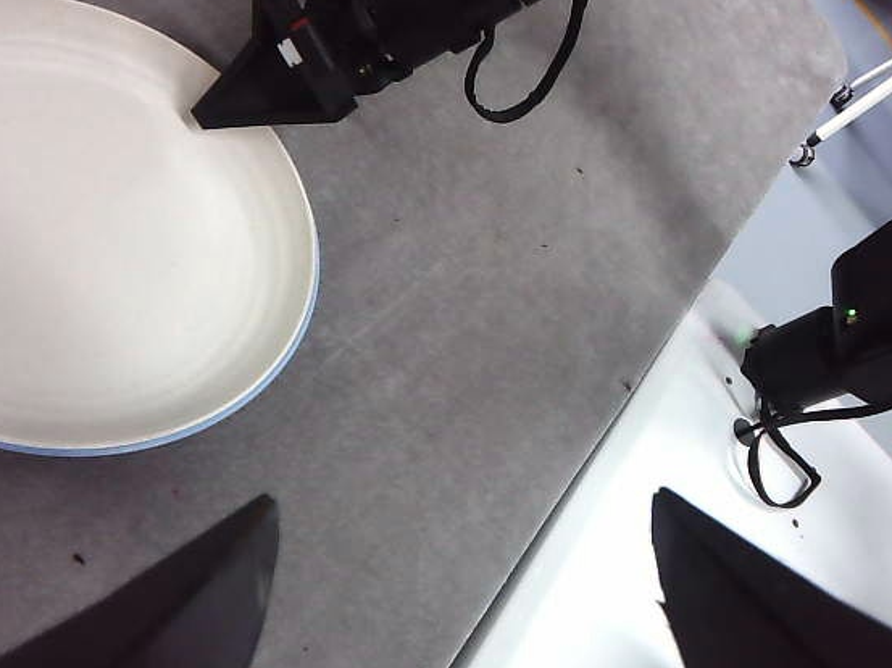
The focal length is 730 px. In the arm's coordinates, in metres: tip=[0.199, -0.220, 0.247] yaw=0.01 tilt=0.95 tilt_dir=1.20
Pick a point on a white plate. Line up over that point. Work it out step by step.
White plate: pixel (129, 250)
Going straight down, the gripper lands at: (220, 646)
Gap right in the picture ≈ -0.067 m
Gap up in the picture ≈ 0.158 m
Picture right, in the arm's axes = (cos(yaw), sin(yaw)) = (cos(0.01), sin(0.01)) = (1.000, 0.010)
Picture up, in the arm's axes = (-sin(yaw), cos(yaw)) = (-0.010, 1.000)
Move = gap right × picture right + gap up × picture up = -0.067 × (1.000, 0.010) + 0.158 × (-0.010, 1.000) = (-0.069, 0.157) m
New position = tip + move = (0.199, -0.220) + (-0.069, 0.157) = (0.130, -0.063) m
Length of the move = √((-0.069)² + 0.157²) = 0.171 m
Lined up to begin with (within 0.02 m)? 0.171 ≥ 0.02, so no
